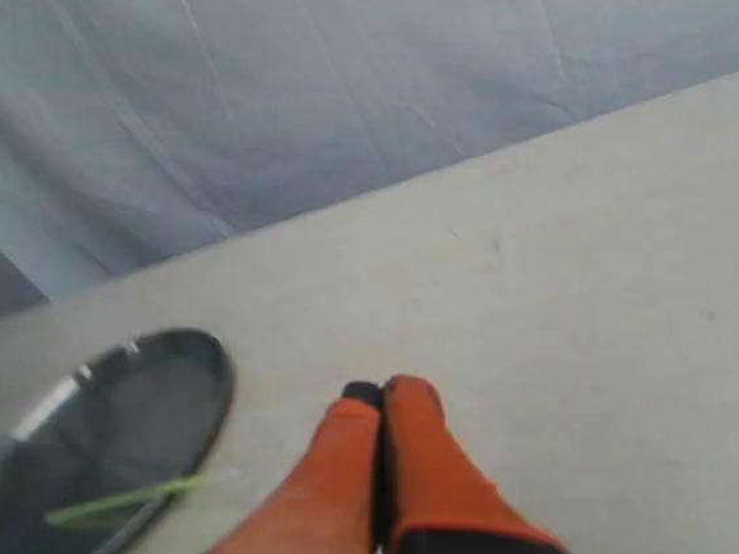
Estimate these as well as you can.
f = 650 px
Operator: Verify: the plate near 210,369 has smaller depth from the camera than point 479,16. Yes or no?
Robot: Yes.
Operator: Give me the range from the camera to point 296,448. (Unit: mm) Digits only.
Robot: 441
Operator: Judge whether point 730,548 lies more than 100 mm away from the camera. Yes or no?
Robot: Yes.
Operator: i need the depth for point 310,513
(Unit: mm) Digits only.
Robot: 75
